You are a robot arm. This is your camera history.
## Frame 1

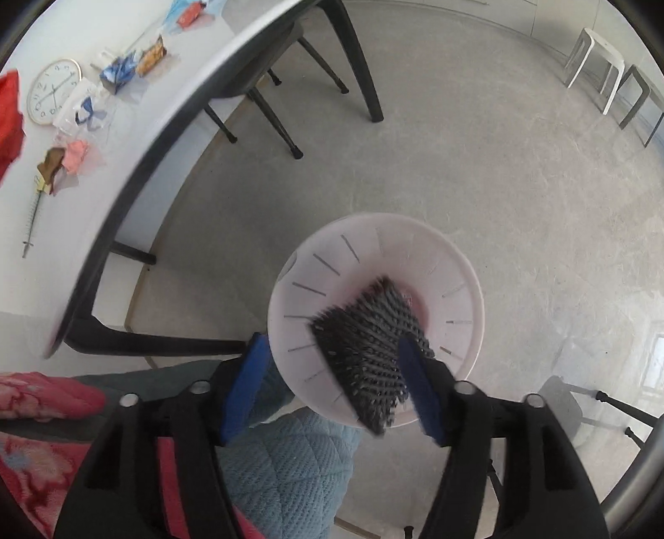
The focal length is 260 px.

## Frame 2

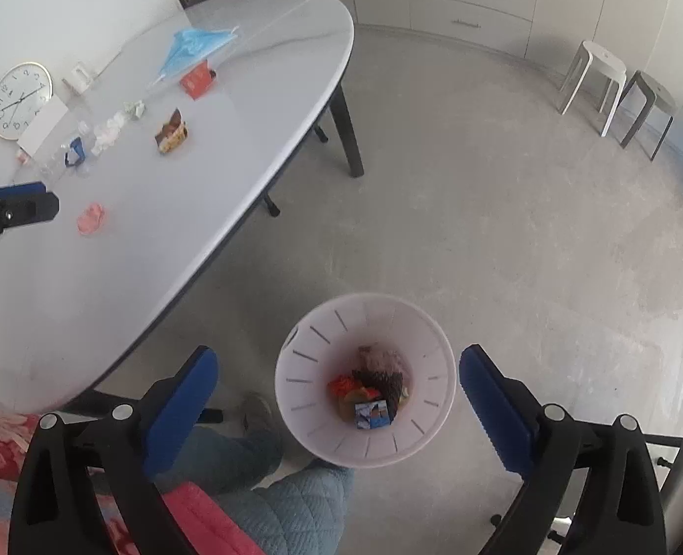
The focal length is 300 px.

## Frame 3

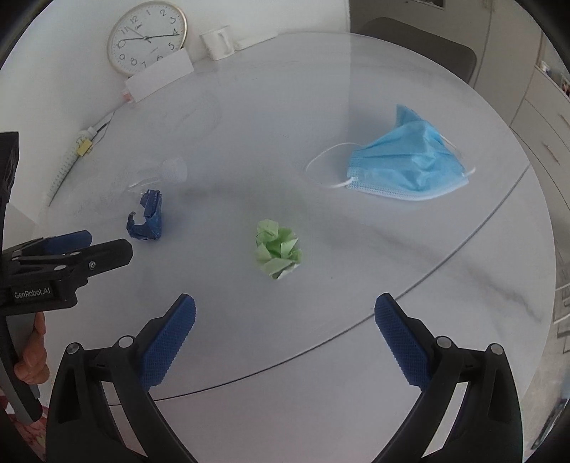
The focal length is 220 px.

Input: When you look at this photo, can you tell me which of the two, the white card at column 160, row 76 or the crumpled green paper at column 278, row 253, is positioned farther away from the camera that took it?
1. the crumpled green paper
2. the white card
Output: 2
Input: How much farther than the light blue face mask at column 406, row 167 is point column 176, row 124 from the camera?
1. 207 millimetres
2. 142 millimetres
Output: 2
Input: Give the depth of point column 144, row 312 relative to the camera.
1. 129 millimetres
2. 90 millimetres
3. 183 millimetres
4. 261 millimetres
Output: 3
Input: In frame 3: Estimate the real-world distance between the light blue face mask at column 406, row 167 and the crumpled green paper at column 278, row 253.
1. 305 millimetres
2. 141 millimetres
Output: 2
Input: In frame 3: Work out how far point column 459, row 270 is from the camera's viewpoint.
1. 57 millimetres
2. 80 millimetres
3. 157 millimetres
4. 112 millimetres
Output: 3
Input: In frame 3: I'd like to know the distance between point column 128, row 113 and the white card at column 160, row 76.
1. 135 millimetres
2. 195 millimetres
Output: 1
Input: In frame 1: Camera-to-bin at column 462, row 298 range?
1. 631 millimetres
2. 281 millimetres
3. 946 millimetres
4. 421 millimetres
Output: 2
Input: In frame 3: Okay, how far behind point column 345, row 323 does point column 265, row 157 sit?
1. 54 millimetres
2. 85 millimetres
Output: 2
